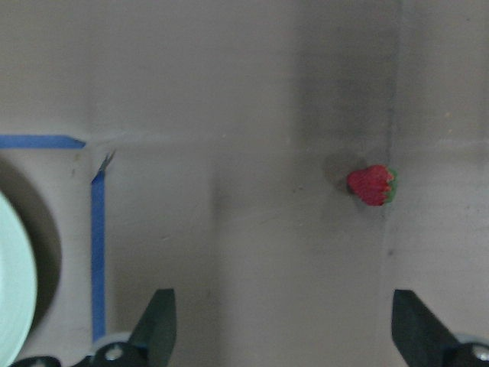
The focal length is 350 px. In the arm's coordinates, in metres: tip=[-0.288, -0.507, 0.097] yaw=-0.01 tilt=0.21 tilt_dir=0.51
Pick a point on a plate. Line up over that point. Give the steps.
Plate: at (17, 265)
Going straight down, the gripper lands at: (234, 255)
Gap right in the image ≈ -0.160 m
Gap up in the image ≈ 0.001 m
Image right, in the arm's axes = (cos(yaw), sin(yaw)) = (cos(-0.01), sin(-0.01)) = (1.000, -0.010)
Image up, in the arm's axes = (-sin(yaw), cos(yaw)) = (0.010, 1.000)
Move = gap right × image right + gap up × image up = -0.160 × (1.000, -0.010) + 0.001 × (0.010, 1.000) = (-0.160, 0.003) m
Goal = tip + move = (-0.288, -0.507) + (-0.160, 0.003) = (-0.448, -0.504) m
Length of the move = √((-0.160)² + 0.003²) = 0.160 m
Already lined up (within 0.02 m)? 0.160 ≥ 0.02, so no
